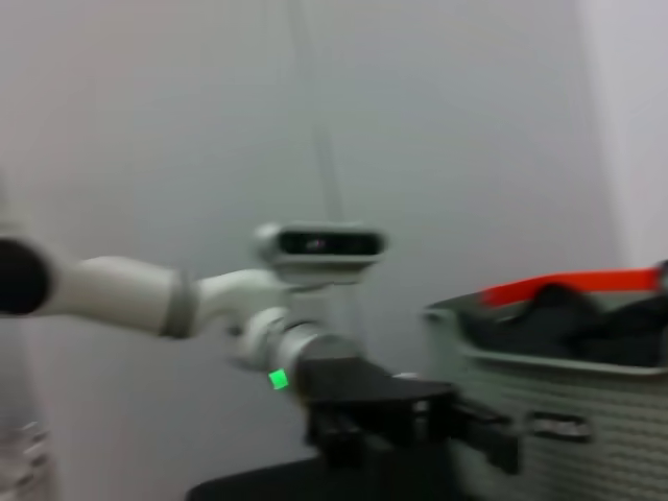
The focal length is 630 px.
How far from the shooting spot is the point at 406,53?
0.835 metres

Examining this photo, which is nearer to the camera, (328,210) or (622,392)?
(622,392)

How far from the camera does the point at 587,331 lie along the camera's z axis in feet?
1.863

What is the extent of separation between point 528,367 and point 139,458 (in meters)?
0.499

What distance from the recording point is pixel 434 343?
59.3 centimetres

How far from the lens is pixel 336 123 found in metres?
0.811

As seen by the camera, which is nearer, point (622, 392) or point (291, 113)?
point (622, 392)

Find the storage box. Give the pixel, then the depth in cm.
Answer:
(564, 408), 48.0 cm

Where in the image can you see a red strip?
(585, 285)

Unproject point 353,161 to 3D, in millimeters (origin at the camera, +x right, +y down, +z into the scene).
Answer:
(16, -118, 815)

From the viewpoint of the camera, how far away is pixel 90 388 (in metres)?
0.756

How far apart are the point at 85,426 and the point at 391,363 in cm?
38.1

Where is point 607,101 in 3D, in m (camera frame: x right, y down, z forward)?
(0.354, -0.200, 0.846)

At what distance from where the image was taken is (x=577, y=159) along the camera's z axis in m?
0.890

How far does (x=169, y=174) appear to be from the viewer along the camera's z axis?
766mm

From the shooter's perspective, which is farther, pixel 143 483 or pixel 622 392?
pixel 143 483

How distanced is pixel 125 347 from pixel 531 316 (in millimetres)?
469

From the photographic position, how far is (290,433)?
80.1 cm
